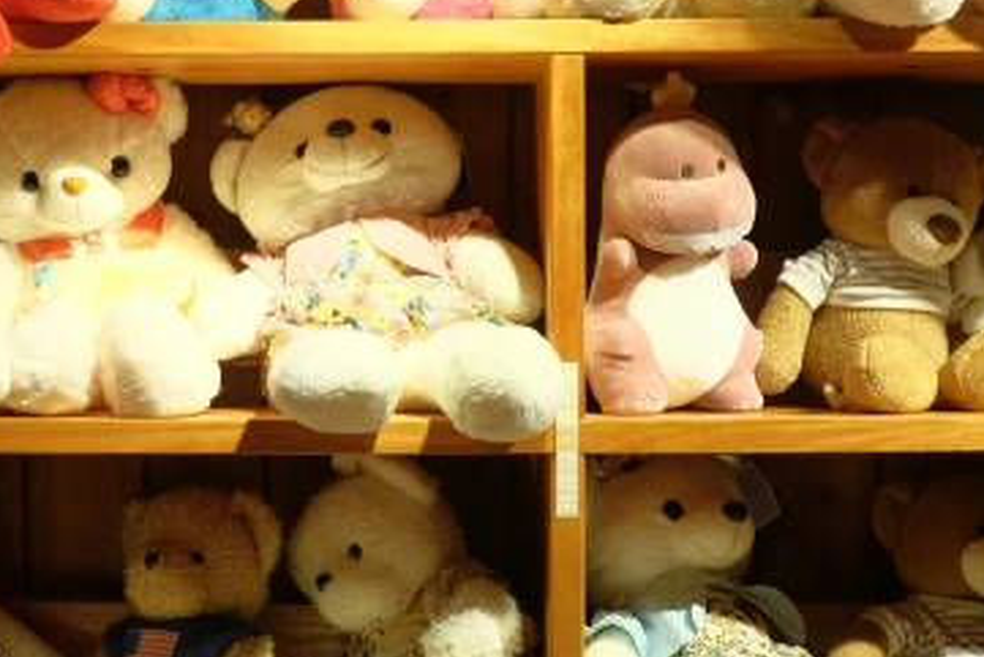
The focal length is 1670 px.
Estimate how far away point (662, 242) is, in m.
1.560
